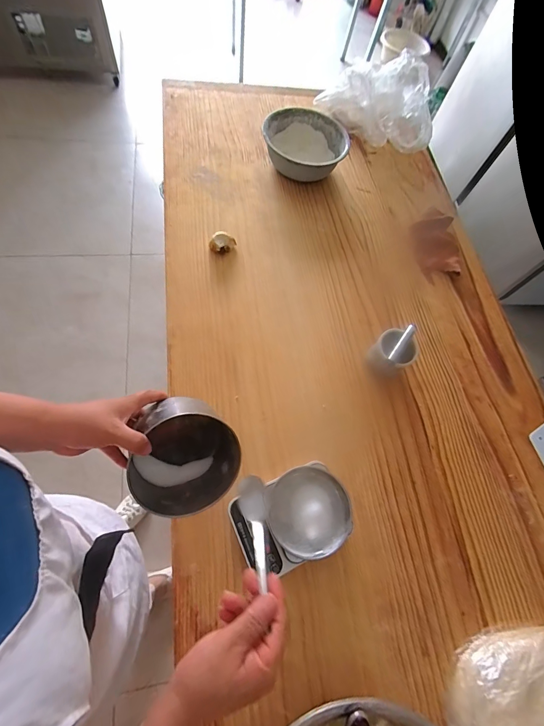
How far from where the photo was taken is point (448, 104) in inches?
60.25

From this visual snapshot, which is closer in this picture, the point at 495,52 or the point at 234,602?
the point at 234,602

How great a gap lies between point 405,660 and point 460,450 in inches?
13.70

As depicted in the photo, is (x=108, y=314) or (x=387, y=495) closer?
(x=387, y=495)

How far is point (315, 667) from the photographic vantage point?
485 mm

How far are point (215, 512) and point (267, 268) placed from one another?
489 millimetres

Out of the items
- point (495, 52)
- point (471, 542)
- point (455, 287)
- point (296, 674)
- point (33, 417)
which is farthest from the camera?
point (495, 52)

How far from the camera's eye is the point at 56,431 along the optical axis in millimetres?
321

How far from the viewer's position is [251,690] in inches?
10.81

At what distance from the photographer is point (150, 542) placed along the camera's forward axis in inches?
41.00

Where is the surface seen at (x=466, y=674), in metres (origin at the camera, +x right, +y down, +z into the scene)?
(0.280, 0.447, 0.481)

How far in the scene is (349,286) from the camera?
2.433ft

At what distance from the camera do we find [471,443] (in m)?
0.641

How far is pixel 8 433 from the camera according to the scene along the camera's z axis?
30.6cm

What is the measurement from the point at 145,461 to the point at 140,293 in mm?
1258

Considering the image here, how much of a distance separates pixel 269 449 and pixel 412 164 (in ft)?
2.786

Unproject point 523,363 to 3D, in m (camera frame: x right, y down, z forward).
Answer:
(0.535, 0.000, 0.713)

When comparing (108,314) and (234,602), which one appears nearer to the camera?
(234,602)

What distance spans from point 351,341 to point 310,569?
0.424m

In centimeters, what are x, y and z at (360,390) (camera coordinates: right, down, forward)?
(17.3, 5.4, 65.8)

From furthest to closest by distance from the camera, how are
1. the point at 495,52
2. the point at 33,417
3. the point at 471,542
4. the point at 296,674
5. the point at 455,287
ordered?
the point at 495,52, the point at 455,287, the point at 471,542, the point at 296,674, the point at 33,417

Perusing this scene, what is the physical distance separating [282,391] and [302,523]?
230 millimetres

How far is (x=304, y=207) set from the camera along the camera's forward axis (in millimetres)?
812
